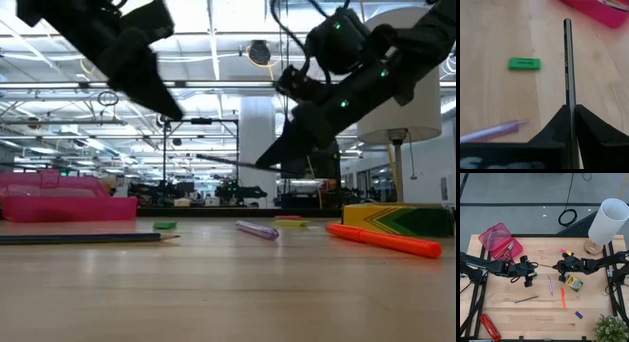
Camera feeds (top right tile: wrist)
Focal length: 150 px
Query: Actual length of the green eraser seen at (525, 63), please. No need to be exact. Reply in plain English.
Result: Taking its longest dimension, the green eraser seen at (525, 63) measures about 5 cm.
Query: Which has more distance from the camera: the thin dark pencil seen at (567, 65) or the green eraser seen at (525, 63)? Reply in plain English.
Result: Checking the green eraser seen at (525, 63) against the thin dark pencil seen at (567, 65), the farther from the camera turns out to be the green eraser.
